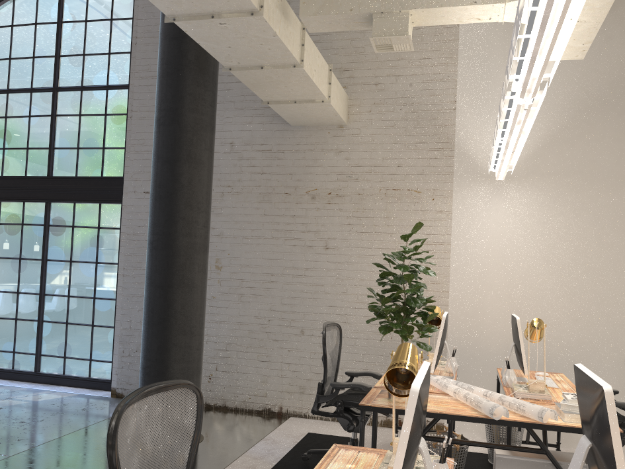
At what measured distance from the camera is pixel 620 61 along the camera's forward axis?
5.41m

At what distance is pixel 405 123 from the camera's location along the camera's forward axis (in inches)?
231

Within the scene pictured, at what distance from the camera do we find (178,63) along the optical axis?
496 cm

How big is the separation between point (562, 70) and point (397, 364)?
4404 mm

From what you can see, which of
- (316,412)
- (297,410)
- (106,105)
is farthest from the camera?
(106,105)

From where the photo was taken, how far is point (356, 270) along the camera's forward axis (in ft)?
19.3

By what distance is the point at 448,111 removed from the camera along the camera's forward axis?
578 centimetres

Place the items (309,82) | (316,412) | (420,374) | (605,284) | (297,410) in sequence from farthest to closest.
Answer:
(297,410) → (605,284) → (309,82) → (316,412) → (420,374)

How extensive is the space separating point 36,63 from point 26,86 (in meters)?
0.33

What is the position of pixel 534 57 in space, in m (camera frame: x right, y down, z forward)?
(0.90, -0.71, 2.39)

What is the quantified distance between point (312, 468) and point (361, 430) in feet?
4.21

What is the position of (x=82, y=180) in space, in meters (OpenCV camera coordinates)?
(-2.77, -0.65, 7.08)

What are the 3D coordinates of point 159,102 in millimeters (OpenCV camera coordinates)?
(-1305, -1119, 5023)

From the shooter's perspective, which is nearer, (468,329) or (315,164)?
(468,329)

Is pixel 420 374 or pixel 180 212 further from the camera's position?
pixel 180 212

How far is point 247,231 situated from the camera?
20.4 feet

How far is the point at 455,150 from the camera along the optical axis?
5726 millimetres

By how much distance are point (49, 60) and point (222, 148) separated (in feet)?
9.25

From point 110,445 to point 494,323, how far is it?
4.49 meters

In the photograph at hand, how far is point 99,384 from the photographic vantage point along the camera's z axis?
269 inches

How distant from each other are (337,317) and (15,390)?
3.78 meters

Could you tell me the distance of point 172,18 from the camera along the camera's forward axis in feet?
11.9

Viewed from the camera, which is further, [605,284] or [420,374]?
[605,284]
